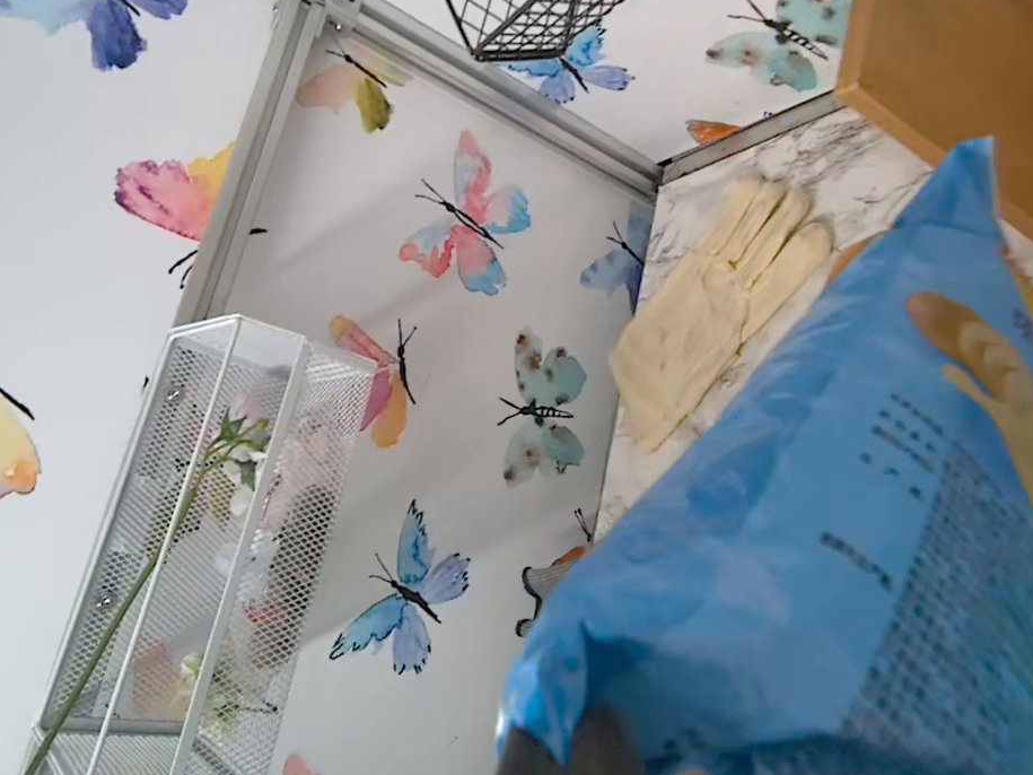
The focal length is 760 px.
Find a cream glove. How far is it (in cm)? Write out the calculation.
Location: (755, 255)
Edge pixels: (620, 396), (805, 192)
Size in pixels = sqrt((805 - 620)^2 + (396 - 192)^2) = 275 px
Physical size: about 24.0 cm
Depth = focal length * physical size / size in pixels = 760 * 24.0 / 275 = 66.3 cm
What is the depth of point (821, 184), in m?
0.603
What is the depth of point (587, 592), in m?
0.094
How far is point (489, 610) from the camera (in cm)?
72.9
